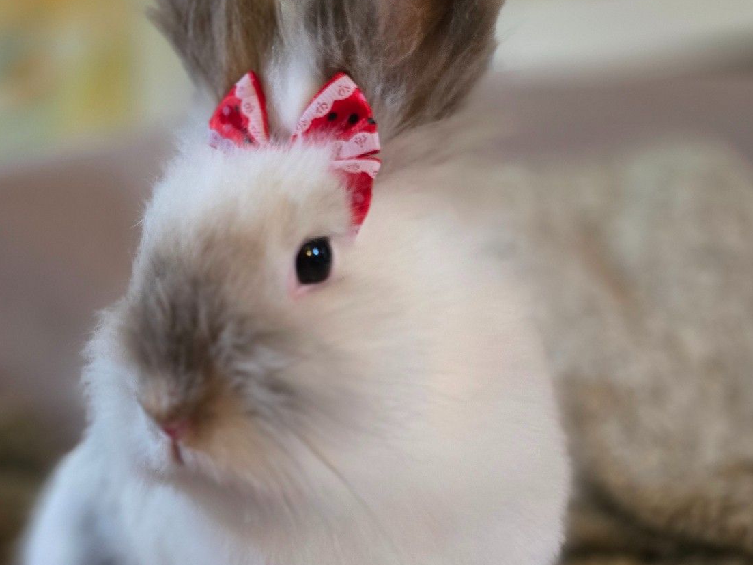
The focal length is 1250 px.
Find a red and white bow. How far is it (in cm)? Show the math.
Location: (313, 126)
Opposite edges: (222, 100), (378, 156)
Apparent span = sqrt((378 - 222)**2 + (156 - 100)**2) = 166 px
True span ~ 4.0 cm
Depth = focal length * true span / apparent span = 1250 * 4.0 / 166 = 30.1 cm
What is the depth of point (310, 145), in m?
0.30
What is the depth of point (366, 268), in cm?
29.9
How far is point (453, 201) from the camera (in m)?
0.34
